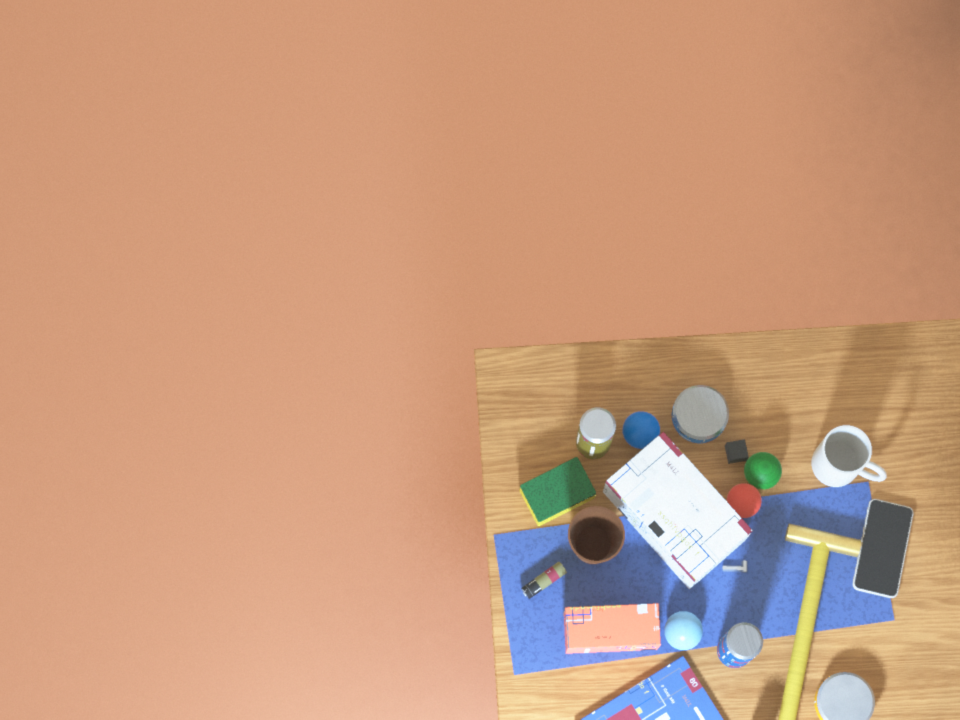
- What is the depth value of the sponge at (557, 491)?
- 3.24 m
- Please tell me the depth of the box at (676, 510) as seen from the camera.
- 3.18 m
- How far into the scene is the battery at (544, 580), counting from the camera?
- 3.23 m
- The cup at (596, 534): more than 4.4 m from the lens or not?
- No
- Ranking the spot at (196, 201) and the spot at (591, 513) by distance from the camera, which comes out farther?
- The spot at (196, 201)
